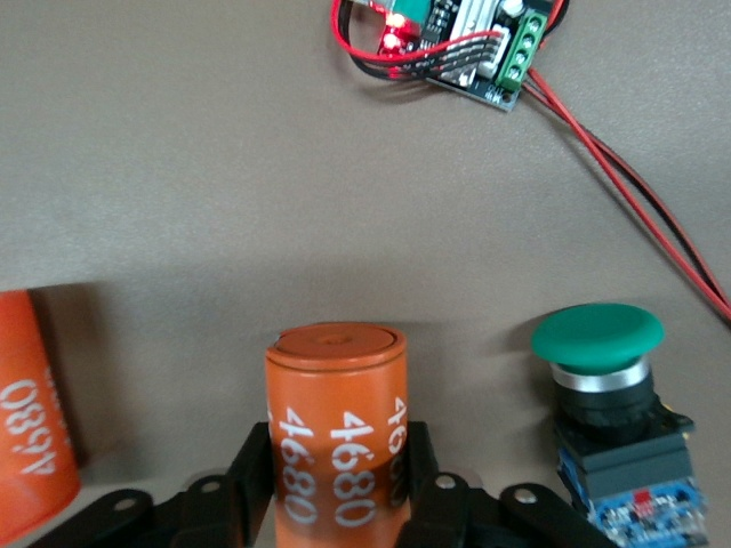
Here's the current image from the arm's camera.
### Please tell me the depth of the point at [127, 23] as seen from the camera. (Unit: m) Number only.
0.153

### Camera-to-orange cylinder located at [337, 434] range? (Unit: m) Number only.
0.125

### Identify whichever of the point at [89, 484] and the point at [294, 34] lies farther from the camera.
point at [89, 484]

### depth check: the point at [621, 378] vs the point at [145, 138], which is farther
point at [145, 138]

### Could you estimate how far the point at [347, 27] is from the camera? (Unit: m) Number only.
0.145

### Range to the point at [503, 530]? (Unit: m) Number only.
0.103

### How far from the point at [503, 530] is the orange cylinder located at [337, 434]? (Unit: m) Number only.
0.048

